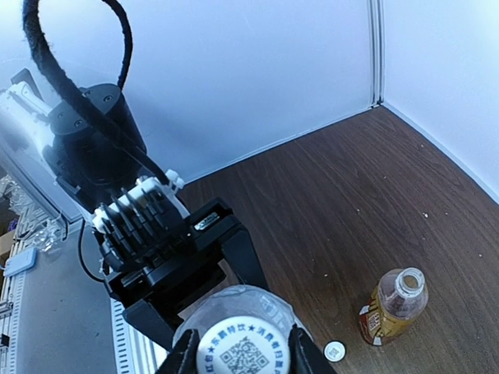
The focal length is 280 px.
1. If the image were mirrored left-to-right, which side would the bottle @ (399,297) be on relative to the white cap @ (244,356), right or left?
Left
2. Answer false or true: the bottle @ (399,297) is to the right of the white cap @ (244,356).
True
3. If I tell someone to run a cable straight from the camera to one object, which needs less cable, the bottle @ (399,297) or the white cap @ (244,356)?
The white cap
